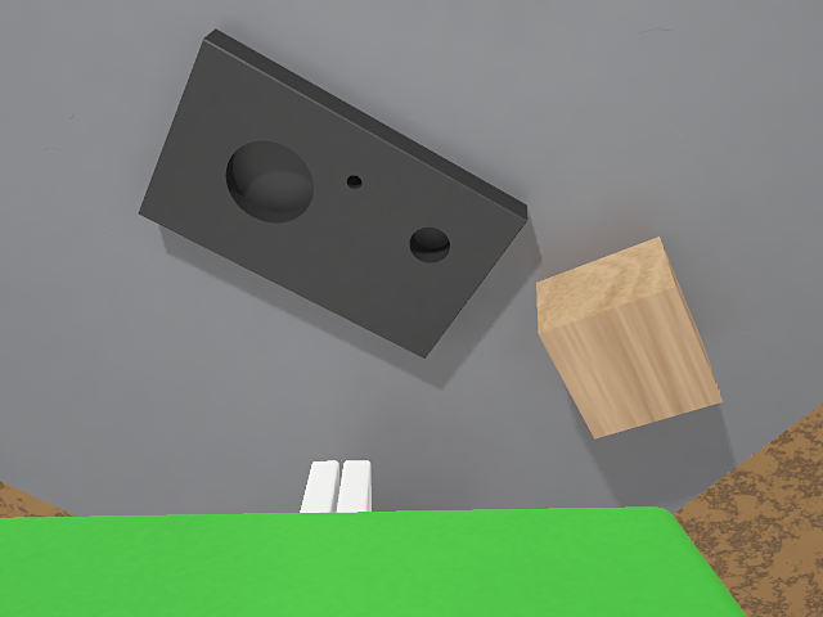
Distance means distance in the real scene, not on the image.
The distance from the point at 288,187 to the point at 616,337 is 12.9 cm.
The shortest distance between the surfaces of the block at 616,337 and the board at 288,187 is 2.1 cm.
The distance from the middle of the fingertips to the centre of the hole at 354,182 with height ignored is 2.6 cm.
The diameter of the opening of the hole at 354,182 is 0.5 cm.
